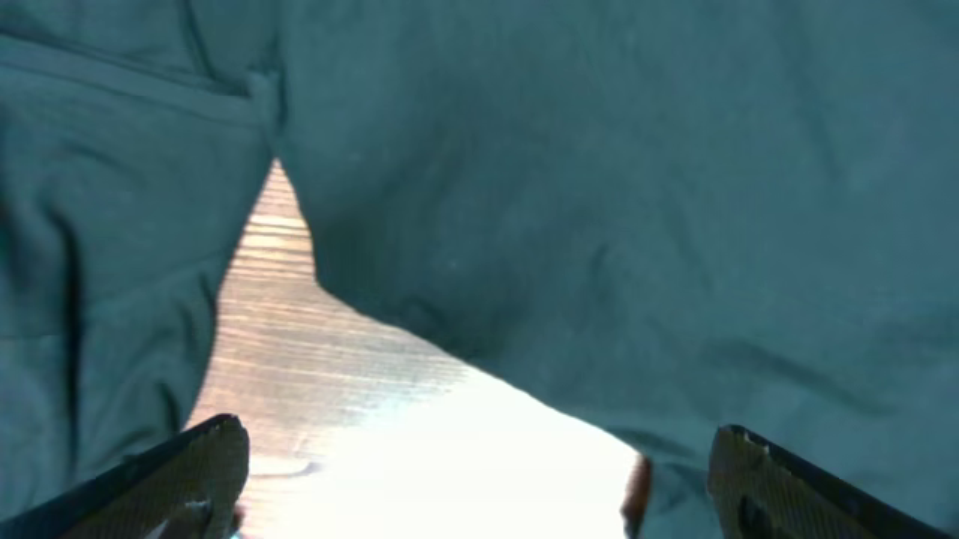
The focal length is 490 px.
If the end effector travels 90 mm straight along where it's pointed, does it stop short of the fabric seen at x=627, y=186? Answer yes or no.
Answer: yes
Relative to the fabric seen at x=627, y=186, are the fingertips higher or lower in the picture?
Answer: lower
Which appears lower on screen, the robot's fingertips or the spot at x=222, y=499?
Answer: the spot at x=222, y=499
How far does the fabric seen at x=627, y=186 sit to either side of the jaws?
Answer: 0.087 m to the right
